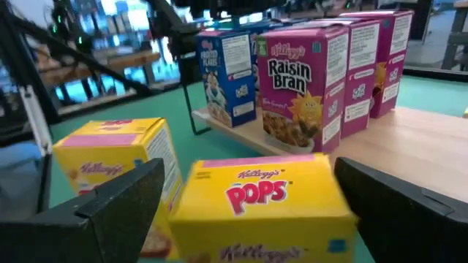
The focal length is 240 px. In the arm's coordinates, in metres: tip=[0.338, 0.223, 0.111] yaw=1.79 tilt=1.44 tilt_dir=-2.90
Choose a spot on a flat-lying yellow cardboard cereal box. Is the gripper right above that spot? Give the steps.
Flat-lying yellow cardboard cereal box: at (260, 212)
Going straight down, the gripper lands at: (257, 173)
Gap right in the picture ~ -0.001 m
Gap up in the picture ~ -0.026 m
Picture right, in the arm's axes = (cos(yaw), sin(yaw)) = (cos(1.79), sin(1.79)) = (-0.217, 0.976)
Picture up, in the arm's axes = (-sin(yaw), cos(yaw)) = (-0.976, -0.217)
Move = gap right * picture right + gap up * picture up = -0.001 * (-0.217, 0.976) + (-0.026) * (-0.976, -0.217) = (0.026, 0.005) m
Goal = tip + move = (0.338, 0.223) + (0.026, 0.005) = (0.364, 0.228) m
Distance to move = sqrt(0.026**2 + 0.005**2) = 0.026 m
Lined up (within 0.02 m)? 0.026 >= 0.02, so no
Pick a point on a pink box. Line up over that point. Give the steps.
Pink box: at (303, 52)
Going straight down, the gripper lands at: (257, 173)
Gap right in the picture ~ 0.050 m
Gap up in the picture ~ 0.117 m
Picture right, in the arm's axes = (cos(yaw), sin(yaw)) = (cos(1.79), sin(1.79)) = (-0.217, 0.976)
Picture up, in the arm's axes = (-sin(yaw), cos(yaw)) = (-0.976, -0.217)
Move = gap right * picture right + gap up * picture up = 0.050 * (-0.217, 0.976) + 0.117 * (-0.976, -0.217) = (-0.125, 0.023) m
Goal = tip + move = (0.338, 0.223) + (-0.125, 0.023) = (0.213, 0.246) m
Distance to move = sqrt((-0.125)**2 + 0.023**2) = 0.127 m
Already lined up (within 0.02 m)? 0.127 >= 0.02, so no
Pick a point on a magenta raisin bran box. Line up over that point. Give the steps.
Magenta raisin bran box: at (364, 26)
Going straight down, the gripper lands at: (257, 173)
Gap right in the picture ~ 0.114 m
Gap up in the picture ~ 0.149 m
Picture right, in the arm's axes = (cos(yaw), sin(yaw)) = (cos(1.79), sin(1.79)) = (-0.217, 0.976)
Picture up, in the arm's axes = (-sin(yaw), cos(yaw)) = (-0.976, -0.217)
Move = gap right * picture right + gap up * picture up = 0.114 * (-0.217, 0.976) + 0.149 * (-0.976, -0.217) = (-0.170, 0.079) m
Goal = tip + move = (0.338, 0.223) + (-0.170, 0.079) = (0.168, 0.302) m
Distance to move = sqrt((-0.170)**2 + 0.079**2) = 0.187 m
Already lined up (within 0.02 m)? 0.187 >= 0.02, so no
